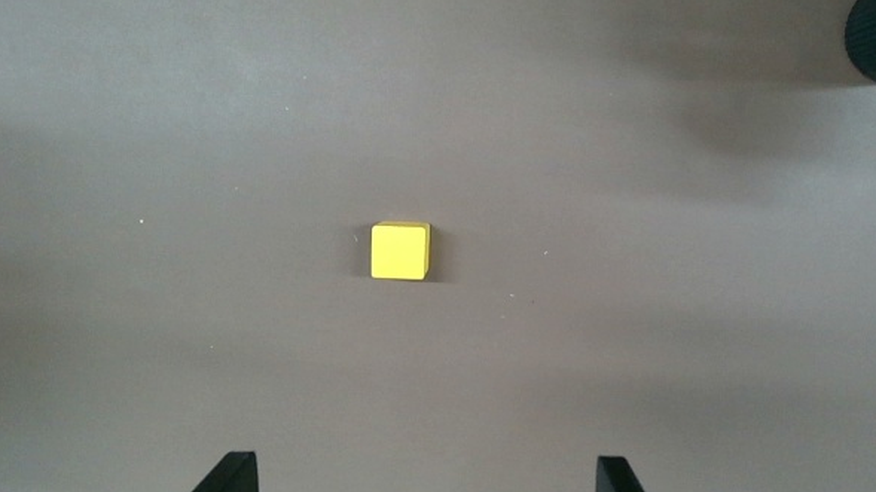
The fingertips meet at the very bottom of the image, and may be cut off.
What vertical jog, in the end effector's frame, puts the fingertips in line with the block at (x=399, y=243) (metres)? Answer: 0.03 meters up relative to the gripper axis.
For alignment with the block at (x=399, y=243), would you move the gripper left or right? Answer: From what I can see, left.
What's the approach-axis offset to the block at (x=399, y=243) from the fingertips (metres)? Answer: Something like 0.37 meters.
